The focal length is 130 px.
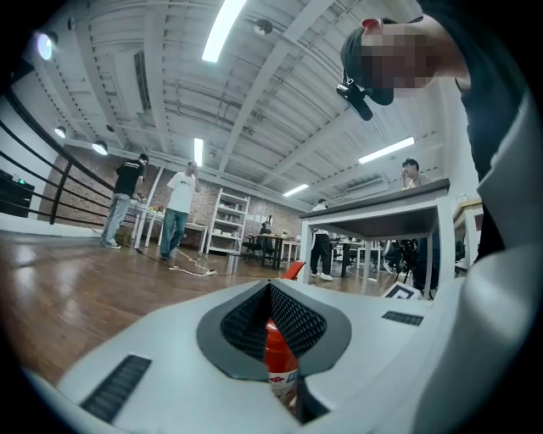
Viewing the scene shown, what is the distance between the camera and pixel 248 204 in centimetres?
418.6

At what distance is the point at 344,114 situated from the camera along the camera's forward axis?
180.3 cm

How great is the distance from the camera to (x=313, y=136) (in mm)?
2542

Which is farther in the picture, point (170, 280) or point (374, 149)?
point (374, 149)

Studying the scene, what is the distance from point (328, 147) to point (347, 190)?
2.249 m

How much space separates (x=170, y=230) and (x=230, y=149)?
7.597 feet

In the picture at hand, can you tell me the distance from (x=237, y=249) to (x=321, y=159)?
12.744 feet

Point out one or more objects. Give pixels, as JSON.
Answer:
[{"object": "white table", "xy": [382, 216]}]

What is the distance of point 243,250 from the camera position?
14.278 ft

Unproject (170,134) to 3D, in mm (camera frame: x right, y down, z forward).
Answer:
(-2805, -2310, 2749)

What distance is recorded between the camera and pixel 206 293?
1002 millimetres

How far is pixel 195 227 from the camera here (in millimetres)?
3418

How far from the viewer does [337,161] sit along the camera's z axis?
3.281m

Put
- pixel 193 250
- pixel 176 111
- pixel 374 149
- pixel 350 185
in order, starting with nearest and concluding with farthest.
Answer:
1. pixel 176 111
2. pixel 374 149
3. pixel 193 250
4. pixel 350 185

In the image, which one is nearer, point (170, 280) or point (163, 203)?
point (170, 280)

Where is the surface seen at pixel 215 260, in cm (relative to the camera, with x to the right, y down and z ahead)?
(-122.2, 101.2, 265.6)

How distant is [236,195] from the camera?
186.62 inches

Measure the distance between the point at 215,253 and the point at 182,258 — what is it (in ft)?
5.648
